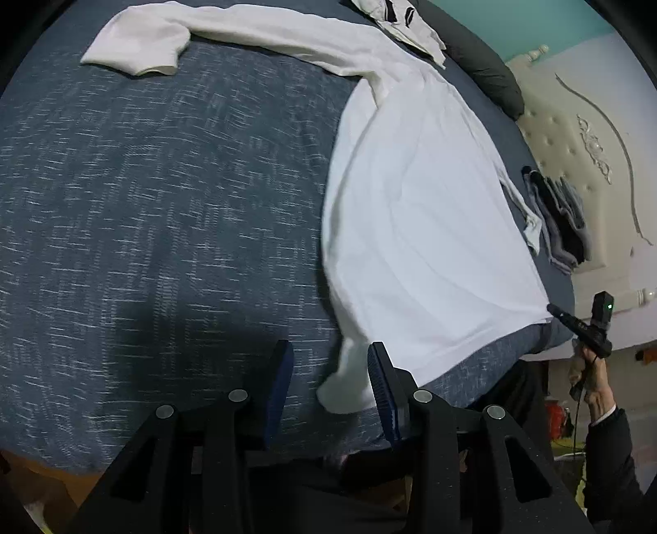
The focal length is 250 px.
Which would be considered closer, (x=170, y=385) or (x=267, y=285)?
(x=170, y=385)

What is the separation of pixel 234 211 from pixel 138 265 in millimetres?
63

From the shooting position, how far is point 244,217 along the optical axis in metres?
0.137

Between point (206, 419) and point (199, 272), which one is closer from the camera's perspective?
point (206, 419)

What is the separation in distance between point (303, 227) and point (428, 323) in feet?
0.391

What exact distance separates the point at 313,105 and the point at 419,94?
0.806 ft

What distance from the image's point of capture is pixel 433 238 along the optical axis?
227mm

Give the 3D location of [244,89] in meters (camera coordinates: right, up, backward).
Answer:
(-0.070, 0.158, -0.155)

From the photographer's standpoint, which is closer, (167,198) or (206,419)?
(206,419)

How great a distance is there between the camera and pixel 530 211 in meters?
0.525

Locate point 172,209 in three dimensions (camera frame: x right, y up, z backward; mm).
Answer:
(-85, 39, -113)

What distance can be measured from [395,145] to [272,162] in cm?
14.5

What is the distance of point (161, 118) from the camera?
0.113m

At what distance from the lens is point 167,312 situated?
0.339ft

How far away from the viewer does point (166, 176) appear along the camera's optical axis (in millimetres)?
113

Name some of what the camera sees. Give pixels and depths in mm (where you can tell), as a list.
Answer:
- white long-sleeved shirt (419, 214): 225 mm
- dark blue bedspread (164, 206): 111 mm
- padded headboard (575, 136)

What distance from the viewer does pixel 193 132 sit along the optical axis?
0.126 metres

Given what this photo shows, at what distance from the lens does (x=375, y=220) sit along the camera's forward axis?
185 mm
